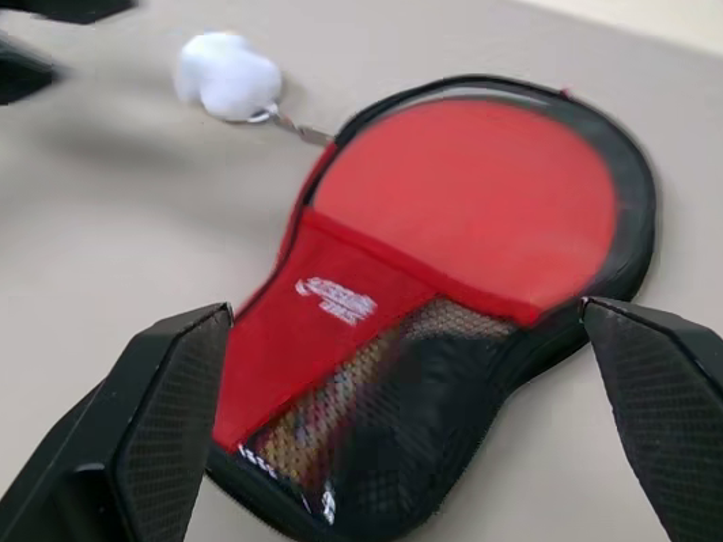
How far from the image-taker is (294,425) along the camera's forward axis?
0.217 meters

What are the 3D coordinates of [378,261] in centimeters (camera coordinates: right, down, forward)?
(0.8, -0.4, 25.9)

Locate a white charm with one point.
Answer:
(227, 75)

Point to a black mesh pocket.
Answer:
[383,425]

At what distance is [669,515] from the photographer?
0.077 m

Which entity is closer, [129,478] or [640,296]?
[129,478]

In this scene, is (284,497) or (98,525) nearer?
(98,525)

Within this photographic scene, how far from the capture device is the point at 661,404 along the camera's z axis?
7.9 centimetres

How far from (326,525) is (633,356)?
15.0cm

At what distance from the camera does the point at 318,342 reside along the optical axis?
9.26 inches

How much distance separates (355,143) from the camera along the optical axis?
0.312 m

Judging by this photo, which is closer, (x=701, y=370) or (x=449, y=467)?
(x=701, y=370)

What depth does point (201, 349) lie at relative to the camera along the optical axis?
0.086m

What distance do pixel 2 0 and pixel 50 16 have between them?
2.7 cm

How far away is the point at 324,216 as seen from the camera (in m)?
0.276

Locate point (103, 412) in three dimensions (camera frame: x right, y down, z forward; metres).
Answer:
(-0.031, 0.017, 0.064)

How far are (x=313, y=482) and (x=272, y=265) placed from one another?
119 mm

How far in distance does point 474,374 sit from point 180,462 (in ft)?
0.552

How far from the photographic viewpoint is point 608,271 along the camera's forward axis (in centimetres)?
25.8
